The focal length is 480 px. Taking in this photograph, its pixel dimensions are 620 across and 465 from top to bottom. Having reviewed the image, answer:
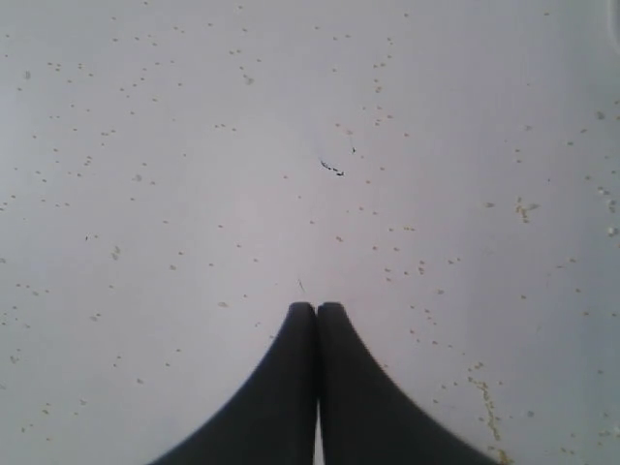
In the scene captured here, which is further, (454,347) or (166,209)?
(166,209)

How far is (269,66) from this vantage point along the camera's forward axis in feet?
0.94

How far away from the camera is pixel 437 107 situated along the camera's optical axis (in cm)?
26.5

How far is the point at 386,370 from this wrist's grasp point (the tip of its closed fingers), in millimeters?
158

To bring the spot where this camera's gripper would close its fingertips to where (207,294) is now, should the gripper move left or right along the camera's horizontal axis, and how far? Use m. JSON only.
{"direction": "left", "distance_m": 0.062}

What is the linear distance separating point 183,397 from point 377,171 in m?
0.18

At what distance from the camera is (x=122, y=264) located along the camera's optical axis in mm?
300

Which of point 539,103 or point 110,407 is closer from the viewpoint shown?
point 539,103

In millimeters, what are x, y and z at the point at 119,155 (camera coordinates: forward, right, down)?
(305, -120, -35)

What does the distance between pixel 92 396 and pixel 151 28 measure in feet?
0.77

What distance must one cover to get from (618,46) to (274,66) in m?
0.18

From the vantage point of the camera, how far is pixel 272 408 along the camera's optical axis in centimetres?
7.3

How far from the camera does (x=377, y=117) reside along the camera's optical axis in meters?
0.27

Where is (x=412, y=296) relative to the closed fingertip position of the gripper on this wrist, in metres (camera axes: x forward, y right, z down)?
(0.141, 0.055, 0.015)

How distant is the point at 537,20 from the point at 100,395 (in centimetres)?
33.3

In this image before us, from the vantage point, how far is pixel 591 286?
243 millimetres

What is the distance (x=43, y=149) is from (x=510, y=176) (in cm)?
28.9

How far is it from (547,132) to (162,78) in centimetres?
22.7

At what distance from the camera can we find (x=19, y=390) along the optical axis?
309 mm

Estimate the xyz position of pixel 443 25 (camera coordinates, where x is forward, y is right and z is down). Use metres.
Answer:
(0.267, 0.075, -0.103)

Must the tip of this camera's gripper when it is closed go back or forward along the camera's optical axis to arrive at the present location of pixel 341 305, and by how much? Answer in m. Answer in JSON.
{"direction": "forward", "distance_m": 0.149}

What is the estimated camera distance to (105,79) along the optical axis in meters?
0.31

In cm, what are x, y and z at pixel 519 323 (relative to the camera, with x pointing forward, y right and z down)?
(24.9, 10.9, 5.8)

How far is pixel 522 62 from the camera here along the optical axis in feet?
0.84

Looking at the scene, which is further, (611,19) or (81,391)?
(81,391)
